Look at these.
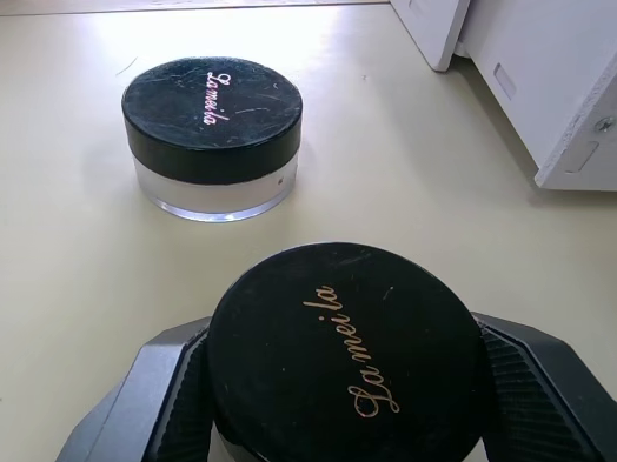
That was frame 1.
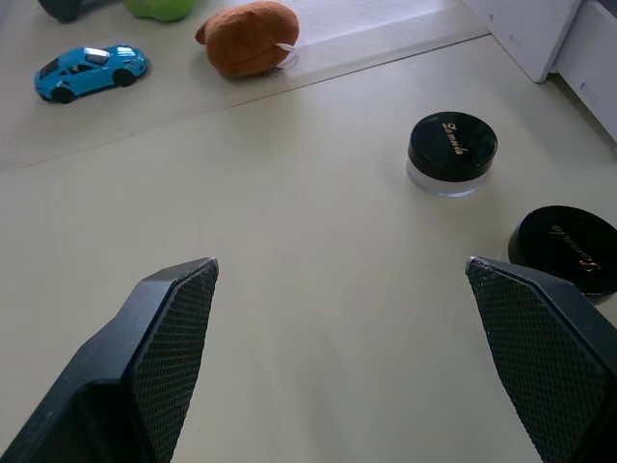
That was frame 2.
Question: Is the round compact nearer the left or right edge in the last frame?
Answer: right

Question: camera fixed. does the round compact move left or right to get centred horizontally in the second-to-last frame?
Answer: right

